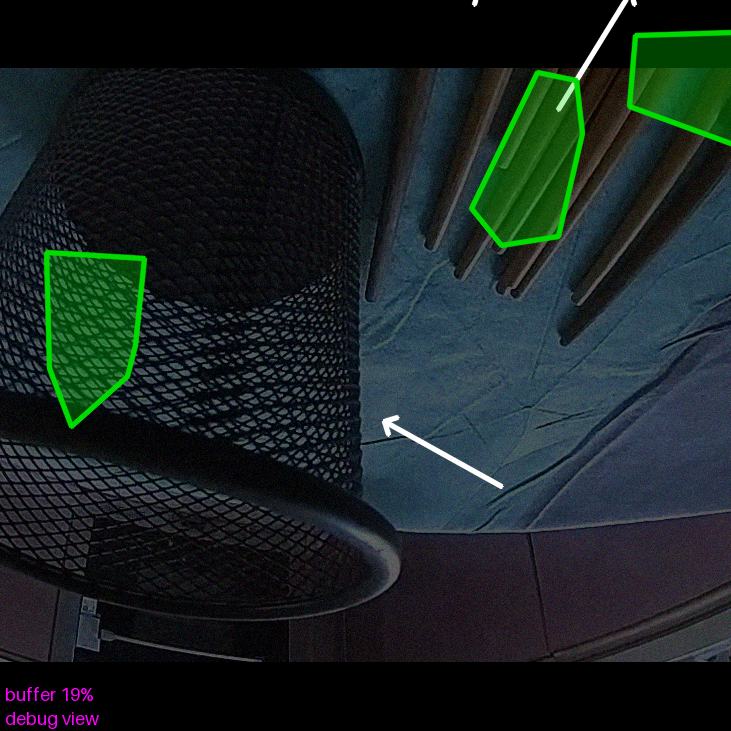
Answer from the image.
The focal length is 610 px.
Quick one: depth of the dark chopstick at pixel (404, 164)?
I'd estimate 133mm.

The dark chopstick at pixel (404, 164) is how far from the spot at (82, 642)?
Straight line: 2216mm.

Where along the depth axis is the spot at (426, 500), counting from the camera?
The camera is 278mm from the spot at (426, 500).

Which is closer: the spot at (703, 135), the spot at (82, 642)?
The spot at (703, 135), by the look of it.

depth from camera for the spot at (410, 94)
119mm, roughly.

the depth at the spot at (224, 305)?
83mm.

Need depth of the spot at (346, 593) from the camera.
Roughly 101mm from the viewpoint.

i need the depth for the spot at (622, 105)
I'd estimate 116mm.

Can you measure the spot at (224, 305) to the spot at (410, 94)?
Close to 68mm.

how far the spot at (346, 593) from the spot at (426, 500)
180mm

